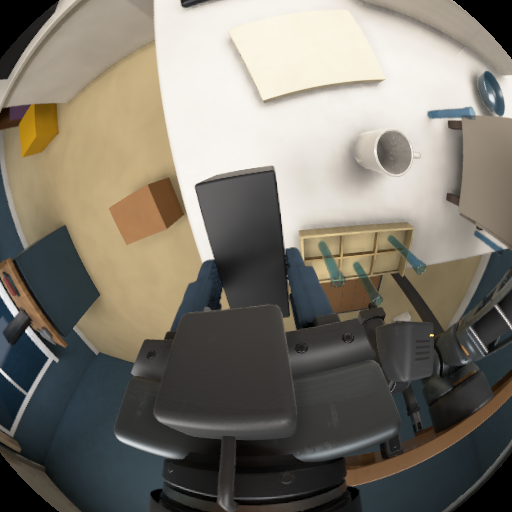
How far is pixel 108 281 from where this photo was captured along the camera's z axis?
1552mm

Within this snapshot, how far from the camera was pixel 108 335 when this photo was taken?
2165mm

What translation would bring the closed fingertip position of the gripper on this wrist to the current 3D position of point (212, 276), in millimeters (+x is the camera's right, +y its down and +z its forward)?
(-29, 5, -19)

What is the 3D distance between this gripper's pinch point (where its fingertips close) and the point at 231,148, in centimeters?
23.0

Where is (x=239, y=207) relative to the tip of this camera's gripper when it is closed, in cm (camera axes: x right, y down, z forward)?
(-0.8, -4.2, -3.1)

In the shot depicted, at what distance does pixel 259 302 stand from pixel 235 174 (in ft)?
0.351

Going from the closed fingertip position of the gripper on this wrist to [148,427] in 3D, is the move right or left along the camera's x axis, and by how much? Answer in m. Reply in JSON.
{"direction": "left", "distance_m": 0.031}

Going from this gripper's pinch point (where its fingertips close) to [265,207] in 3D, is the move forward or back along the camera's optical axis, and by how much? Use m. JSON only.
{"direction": "back", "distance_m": 0.033}

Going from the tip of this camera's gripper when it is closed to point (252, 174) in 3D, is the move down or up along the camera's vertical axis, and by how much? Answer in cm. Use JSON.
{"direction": "up", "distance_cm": 6.1}

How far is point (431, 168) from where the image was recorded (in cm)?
25.0

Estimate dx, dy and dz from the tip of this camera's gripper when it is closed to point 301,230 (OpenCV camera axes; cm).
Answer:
(8.6, -5.7, 18.9)

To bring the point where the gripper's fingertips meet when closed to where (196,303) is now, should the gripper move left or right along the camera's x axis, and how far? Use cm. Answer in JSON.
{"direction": "left", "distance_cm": 3.2}

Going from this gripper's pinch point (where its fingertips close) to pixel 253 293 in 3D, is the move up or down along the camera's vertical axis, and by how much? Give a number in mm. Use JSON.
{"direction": "down", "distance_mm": 22}

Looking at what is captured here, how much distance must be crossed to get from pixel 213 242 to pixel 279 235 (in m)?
0.048

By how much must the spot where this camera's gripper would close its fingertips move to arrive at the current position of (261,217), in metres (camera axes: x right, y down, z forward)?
(0.007, -0.036, -0.029)

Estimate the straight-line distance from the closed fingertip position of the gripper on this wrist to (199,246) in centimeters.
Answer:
25.6

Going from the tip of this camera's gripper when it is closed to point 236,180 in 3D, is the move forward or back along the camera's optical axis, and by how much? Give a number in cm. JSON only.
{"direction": "back", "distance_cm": 4.1}

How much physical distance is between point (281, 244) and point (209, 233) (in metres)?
0.053

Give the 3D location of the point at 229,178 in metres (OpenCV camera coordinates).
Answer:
(-0.017, -0.050, 0.117)

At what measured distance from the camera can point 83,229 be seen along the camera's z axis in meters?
1.271
